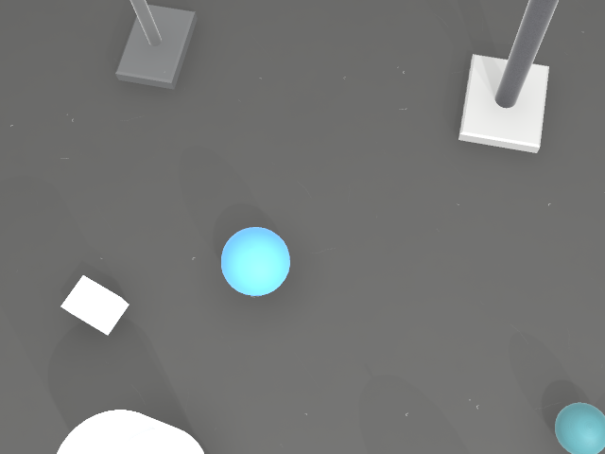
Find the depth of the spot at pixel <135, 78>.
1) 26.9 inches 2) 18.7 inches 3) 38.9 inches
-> 1) 26.9 inches
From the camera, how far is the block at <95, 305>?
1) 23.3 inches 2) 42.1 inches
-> 1) 23.3 inches
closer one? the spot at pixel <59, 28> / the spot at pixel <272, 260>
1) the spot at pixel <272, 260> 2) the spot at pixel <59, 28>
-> 1) the spot at pixel <272, 260>
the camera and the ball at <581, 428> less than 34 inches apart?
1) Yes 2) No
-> 1) Yes
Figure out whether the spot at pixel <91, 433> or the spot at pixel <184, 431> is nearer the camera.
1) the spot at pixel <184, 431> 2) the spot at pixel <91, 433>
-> 2) the spot at pixel <91, 433>
